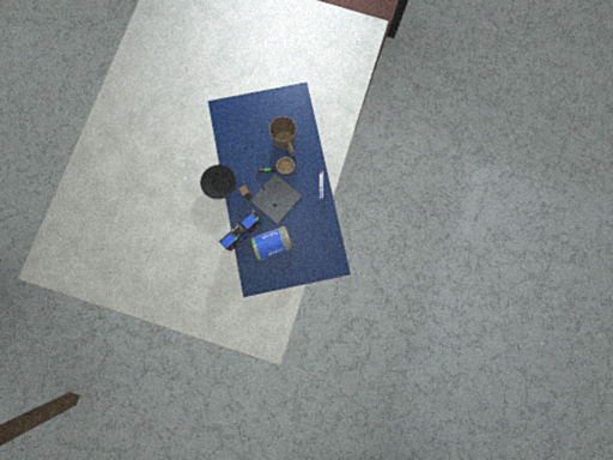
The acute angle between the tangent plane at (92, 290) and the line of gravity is 90°.
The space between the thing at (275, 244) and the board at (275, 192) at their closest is 25 millimetres.
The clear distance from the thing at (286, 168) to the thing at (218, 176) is 132 millimetres.
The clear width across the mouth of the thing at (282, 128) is 78 millimetres.
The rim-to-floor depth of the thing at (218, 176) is 41 millimetres.
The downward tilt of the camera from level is 82°.
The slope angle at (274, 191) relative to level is 6°.
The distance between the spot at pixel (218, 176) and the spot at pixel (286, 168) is 220 millimetres.
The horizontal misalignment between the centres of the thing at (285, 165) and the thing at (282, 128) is 92 millimetres.
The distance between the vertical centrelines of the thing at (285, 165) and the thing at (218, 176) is 214 millimetres.
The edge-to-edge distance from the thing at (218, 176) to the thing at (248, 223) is 92 millimetres.
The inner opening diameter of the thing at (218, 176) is 109 millimetres.
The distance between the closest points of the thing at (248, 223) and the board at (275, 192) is 17 millimetres.
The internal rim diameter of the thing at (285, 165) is 49 millimetres.
